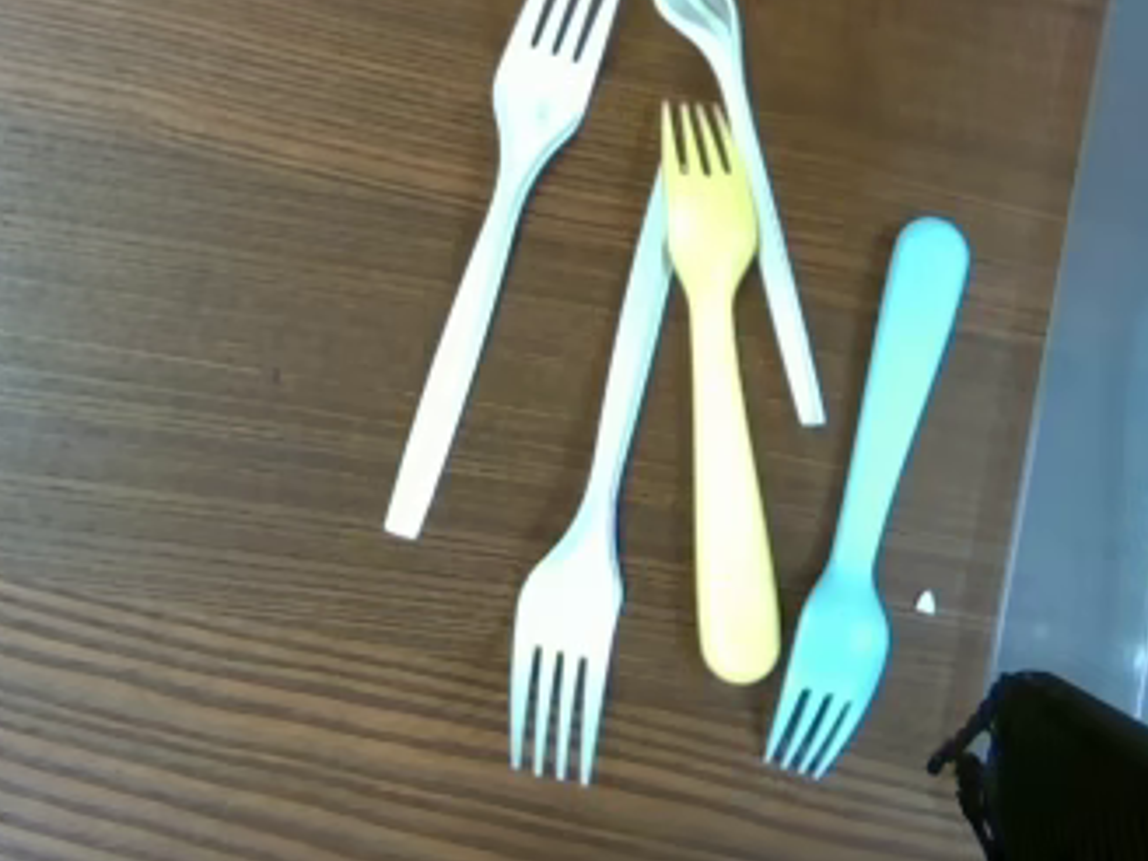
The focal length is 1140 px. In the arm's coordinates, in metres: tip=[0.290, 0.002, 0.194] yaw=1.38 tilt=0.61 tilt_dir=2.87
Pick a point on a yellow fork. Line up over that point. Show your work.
Yellow fork: pixel (705, 180)
Spot straight below the gripper: (403, 566)
Gap right in the picture ≈ 0.082 m
Gap up in the picture ≈ 0.106 m
Picture right, in the arm's axes = (cos(yaw), sin(yaw)) = (cos(1.38), sin(1.38)) = (0.190, 0.982)
Picture up, in the arm's axes = (-sin(yaw), cos(yaw)) = (-0.982, 0.190)
Move = gap right × picture right + gap up × picture up = 0.082 × (0.190, 0.982) + 0.106 × (-0.982, 0.190) = (-0.089, 0.101) m
Target = tip + move = (0.290, 0.002) + (-0.089, 0.101) = (0.201, 0.103) m
Distance to move = √((-0.089)² + 0.101²) = 0.135 m
Already lined up (within 0.02 m)? 0.135 ≥ 0.02, so no
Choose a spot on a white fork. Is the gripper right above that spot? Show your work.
White fork: pixel (547, 71)
Spot straight below the gripper: (403, 566)
Gap right in the picture ≈ 0.038 m
Gap up in the picture ≈ 0.136 m
Picture right, in the arm's axes = (cos(yaw), sin(yaw)) = (cos(1.38), sin(1.38)) = (0.190, 0.982)
Picture up, in the arm's axes = (-sin(yaw), cos(yaw)) = (-0.982, 0.190)
Move = gap right × picture right + gap up × picture up = 0.038 × (0.190, 0.982) + 0.136 × (-0.982, 0.190) = (-0.126, 0.063) m
Target = tip + move = (0.290, 0.002) + (-0.126, 0.063) = (0.164, 0.065) m
Distance to move = √((-0.126)² + 0.063²) = 0.141 m
Lined up (within 0.02 m)? 0.141 ≥ 0.02, so no
